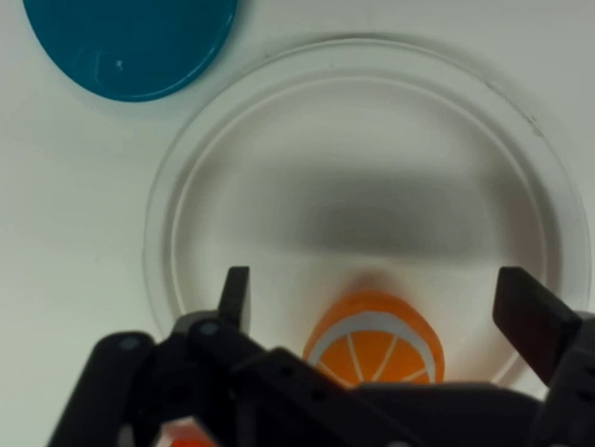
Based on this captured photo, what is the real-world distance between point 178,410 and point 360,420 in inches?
2.32

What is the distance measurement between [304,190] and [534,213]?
0.308 ft

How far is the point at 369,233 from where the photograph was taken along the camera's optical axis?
201 millimetres

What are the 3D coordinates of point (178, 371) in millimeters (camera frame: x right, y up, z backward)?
(-29, -36, -111)

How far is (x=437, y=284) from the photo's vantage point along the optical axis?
0.20 metres

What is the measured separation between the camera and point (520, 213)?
188mm

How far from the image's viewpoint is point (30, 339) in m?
0.24

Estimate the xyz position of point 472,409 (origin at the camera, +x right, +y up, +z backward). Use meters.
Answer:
(0.034, -0.037, -0.091)

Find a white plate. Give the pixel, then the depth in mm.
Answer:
(337, 133), 195 mm

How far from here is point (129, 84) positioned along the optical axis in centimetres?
19.8

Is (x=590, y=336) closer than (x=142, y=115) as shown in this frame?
Yes

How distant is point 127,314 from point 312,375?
0.17 m

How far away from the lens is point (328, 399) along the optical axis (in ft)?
0.28

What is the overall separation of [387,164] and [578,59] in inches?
3.15

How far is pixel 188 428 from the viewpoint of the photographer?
0.767 feet

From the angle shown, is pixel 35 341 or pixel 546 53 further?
pixel 35 341

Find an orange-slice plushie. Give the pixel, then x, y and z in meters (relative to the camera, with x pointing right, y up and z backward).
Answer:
(377, 347), at (0.029, -0.045, -0.164)

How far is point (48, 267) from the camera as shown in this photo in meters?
0.23

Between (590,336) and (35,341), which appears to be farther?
(35,341)
